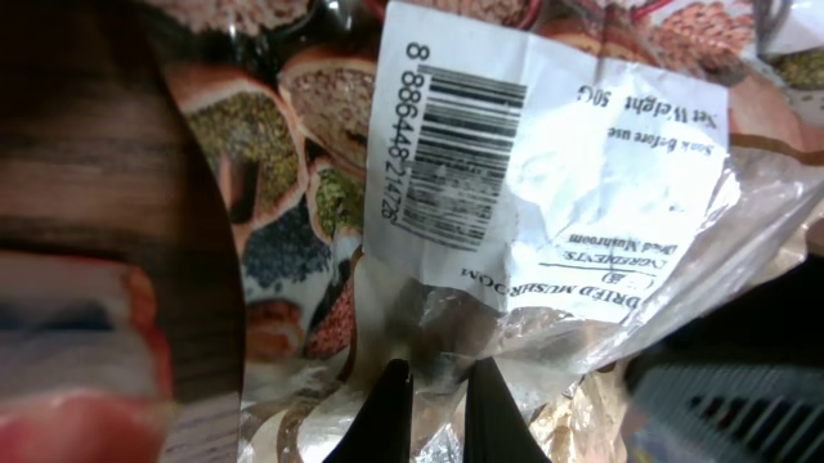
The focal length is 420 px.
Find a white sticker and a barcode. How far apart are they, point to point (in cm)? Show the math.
White sticker: at (547, 149), depth ≈ 6.8 cm
Barcode: at (473, 104), depth ≈ 6.5 cm
Offset in the image plane ≈ 1.4 cm
Depth offset = 6.8 − 6.5 = 0.3 cm
Straight-line distance = √(offset in the image plane² + depth offset²) = √(1.4² + 0.3²) = 1.4 cm
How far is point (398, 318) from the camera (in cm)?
9.1
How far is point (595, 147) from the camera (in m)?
0.07
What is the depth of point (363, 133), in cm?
6.8
